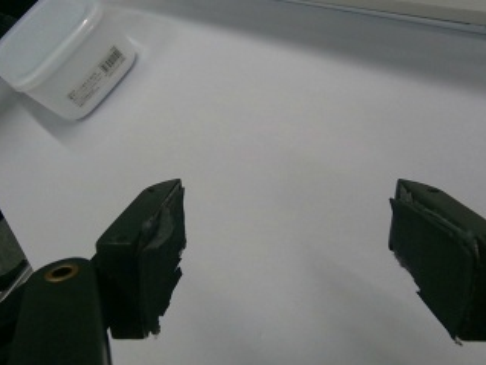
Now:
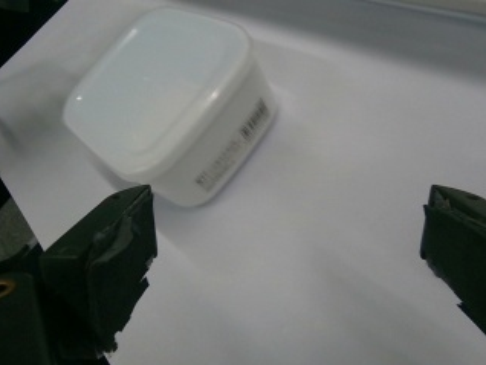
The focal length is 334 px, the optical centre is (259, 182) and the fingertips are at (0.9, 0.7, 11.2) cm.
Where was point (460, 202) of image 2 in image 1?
[421, 194]
